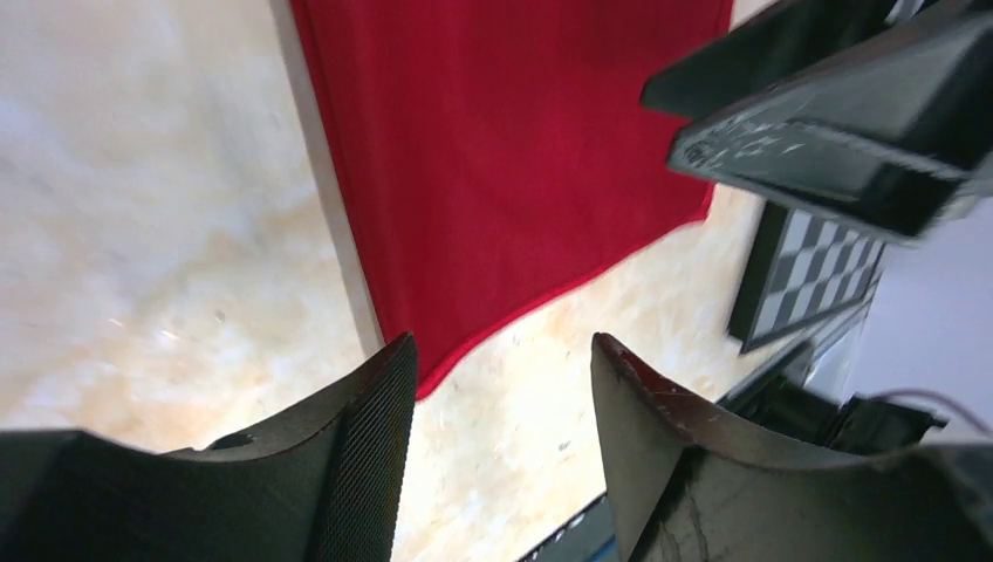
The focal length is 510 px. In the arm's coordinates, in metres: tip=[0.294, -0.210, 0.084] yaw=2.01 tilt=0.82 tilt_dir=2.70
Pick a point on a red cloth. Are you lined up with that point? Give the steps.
Red cloth: pixel (508, 184)
Where the gripper would land, going straight down: (395, 280)
Error right in the image ~ 0.057 m
Error up in the image ~ 0.030 m
Image right, in the arm's axes = (cos(yaw), sin(yaw)) = (cos(2.01), sin(2.01)) = (-0.425, 0.905)
Image up, in the arm's axes = (-sin(yaw), cos(yaw)) = (-0.905, -0.425)
Move = error right * image right + error up * image up = 0.057 * (-0.425, 0.905) + 0.030 * (-0.905, -0.425) = (-0.051, 0.039) m
Goal = tip + move = (0.294, -0.210) + (-0.051, 0.039) = (0.243, -0.171) m
Length of the move = sqrt((-0.051)**2 + 0.039**2) = 0.064 m
Lined up (within 0.02 m)? 0.064 >= 0.02, so no
